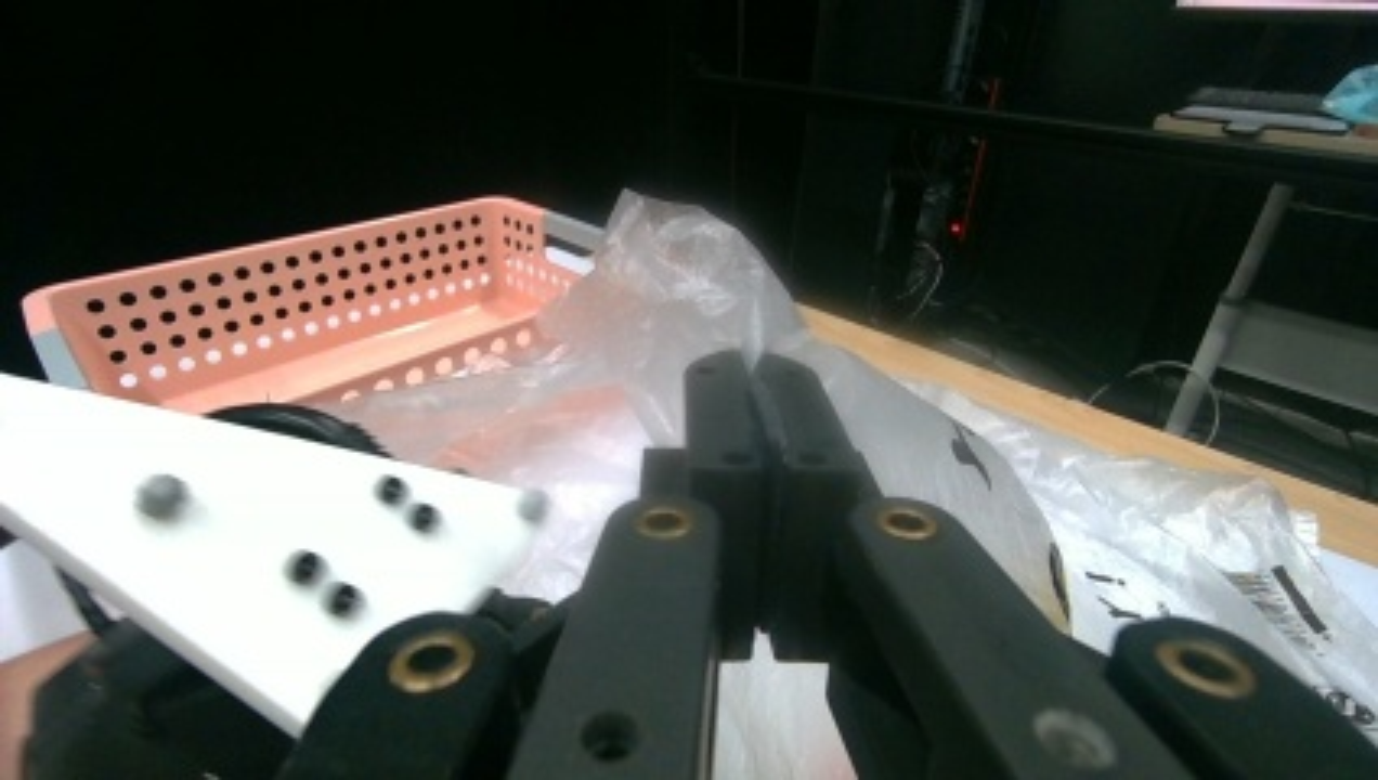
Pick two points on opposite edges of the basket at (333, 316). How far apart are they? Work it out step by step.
Actual size ≈ 29.6 cm
Edges: (46, 373), (571, 266)
Apparent size = √((571 - 46)² + (373 - 266)²) = 536 px
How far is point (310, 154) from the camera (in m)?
1.073
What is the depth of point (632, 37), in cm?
146.4
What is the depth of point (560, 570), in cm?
30.3
